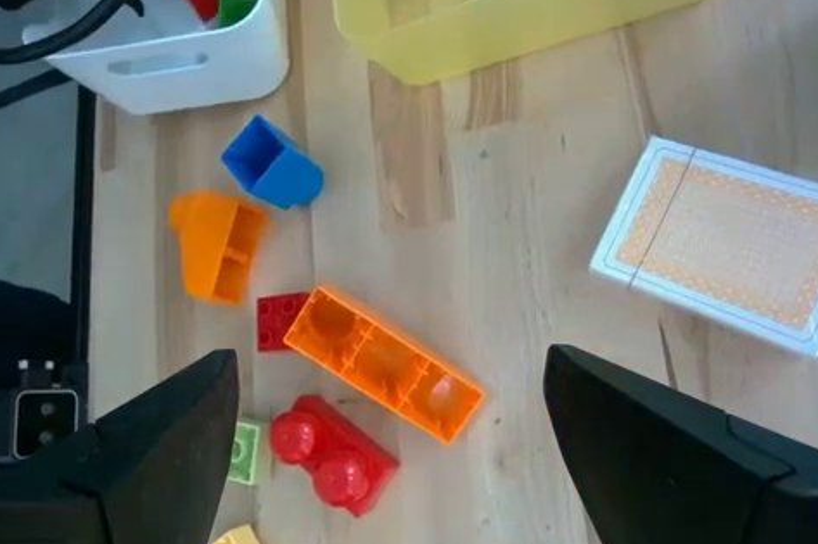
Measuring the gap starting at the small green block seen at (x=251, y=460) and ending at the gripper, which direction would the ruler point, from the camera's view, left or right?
right

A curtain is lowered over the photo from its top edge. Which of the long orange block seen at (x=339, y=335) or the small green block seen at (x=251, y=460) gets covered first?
the long orange block

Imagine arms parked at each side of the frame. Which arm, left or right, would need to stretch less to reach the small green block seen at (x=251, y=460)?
left

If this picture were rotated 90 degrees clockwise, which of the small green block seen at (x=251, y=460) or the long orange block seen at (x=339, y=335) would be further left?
the small green block

